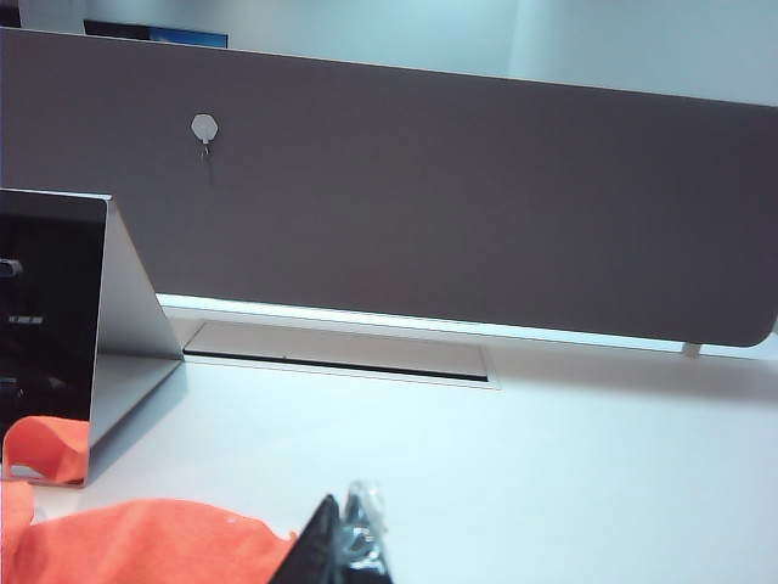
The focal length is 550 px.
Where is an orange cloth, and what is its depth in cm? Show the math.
Position in the image: (50, 444)
Edges: (45, 416), (45, 477)
Span in the image = 477 − 416 = 61 px
True span ≈ 5.0 cm
Distance from the camera = focal length × true span ÷ span in the image = 550 × 5.0 ÷ 61 = 45.1 cm
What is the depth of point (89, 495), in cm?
43.5
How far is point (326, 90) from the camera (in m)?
0.66
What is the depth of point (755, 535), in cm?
47.4
